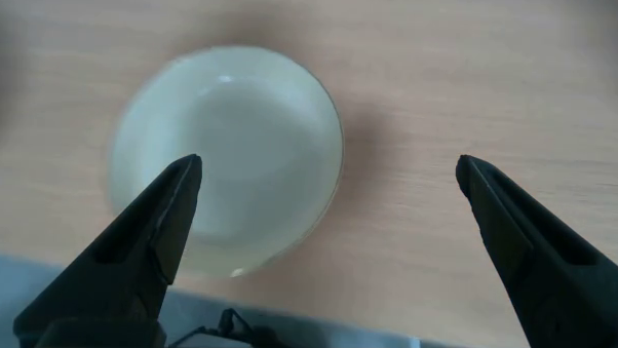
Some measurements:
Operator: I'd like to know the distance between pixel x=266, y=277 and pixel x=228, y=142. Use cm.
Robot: about 8.3 cm
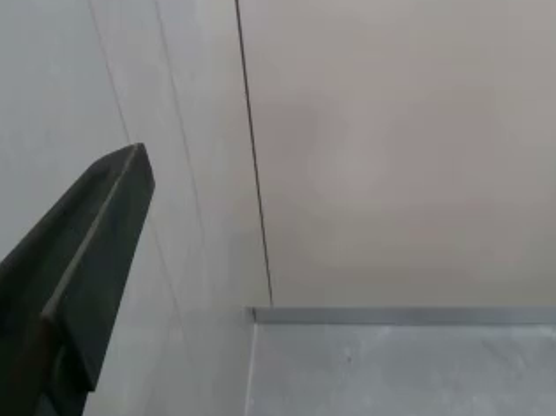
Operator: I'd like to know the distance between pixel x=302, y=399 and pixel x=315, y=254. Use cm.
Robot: about 21.5 cm
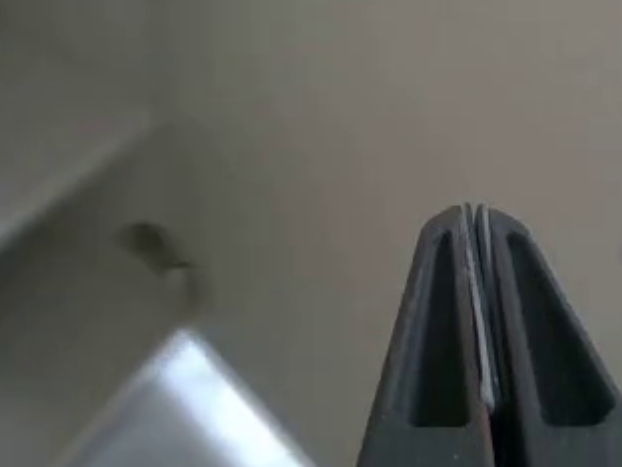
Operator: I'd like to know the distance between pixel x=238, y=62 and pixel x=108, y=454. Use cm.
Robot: about 49.8 cm
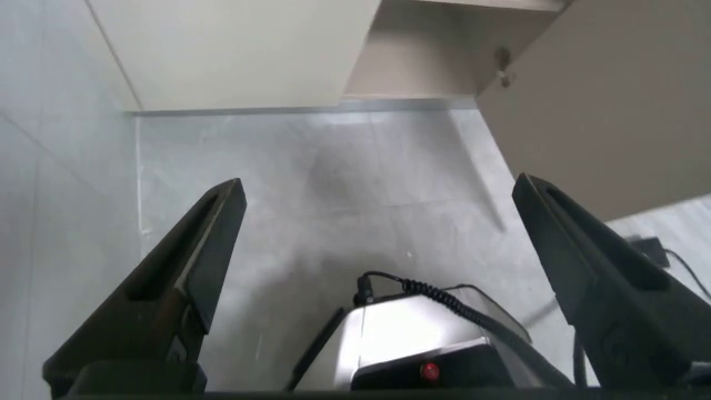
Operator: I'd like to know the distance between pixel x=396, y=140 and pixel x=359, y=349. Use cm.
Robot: about 57.5 cm
